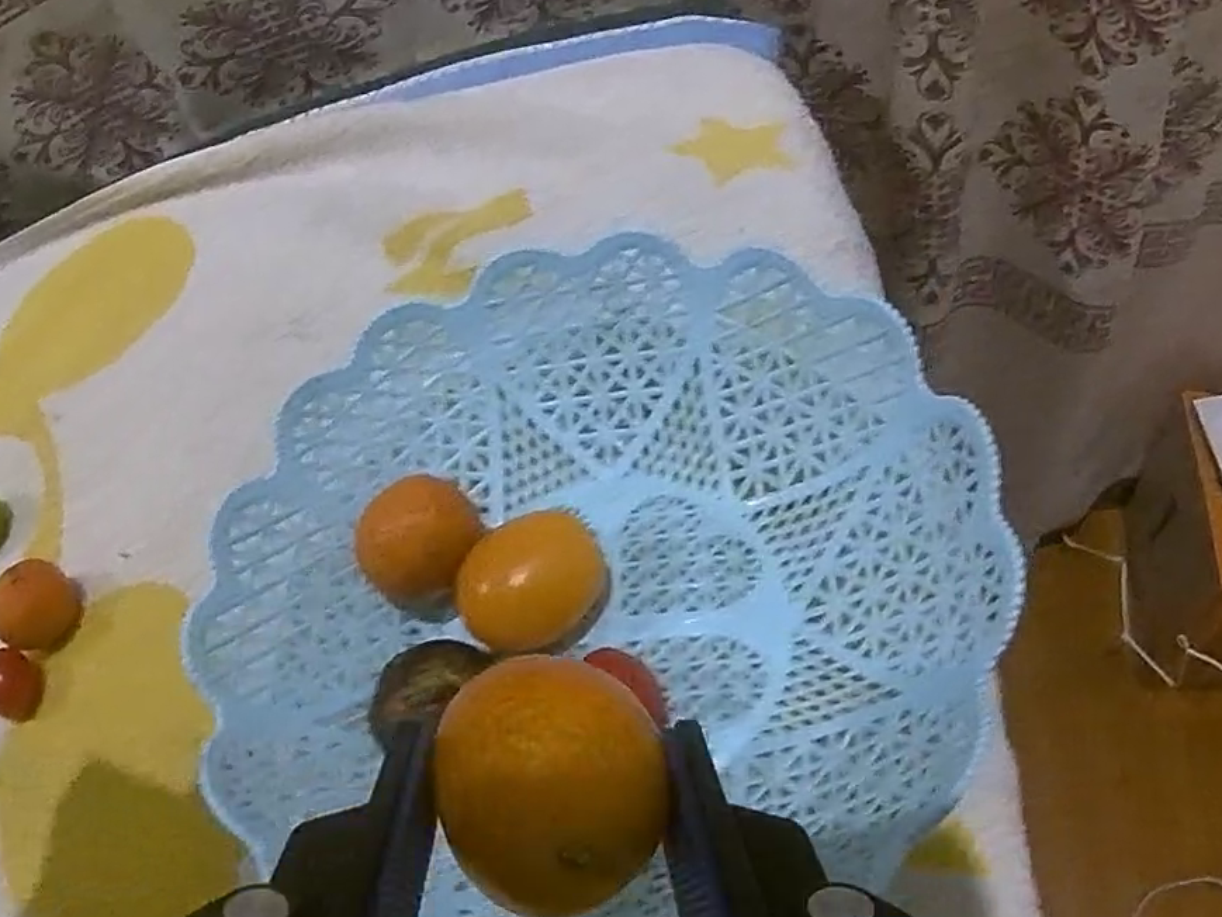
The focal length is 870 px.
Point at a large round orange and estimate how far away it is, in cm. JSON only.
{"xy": [546, 750], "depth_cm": 10.8}
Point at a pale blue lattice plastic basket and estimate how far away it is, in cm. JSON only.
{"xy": [803, 533], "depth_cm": 24.5}
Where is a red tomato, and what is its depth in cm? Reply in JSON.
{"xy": [6, 674], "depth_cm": 29.7}
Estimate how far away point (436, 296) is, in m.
0.333
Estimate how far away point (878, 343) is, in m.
0.217
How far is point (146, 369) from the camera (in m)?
0.385
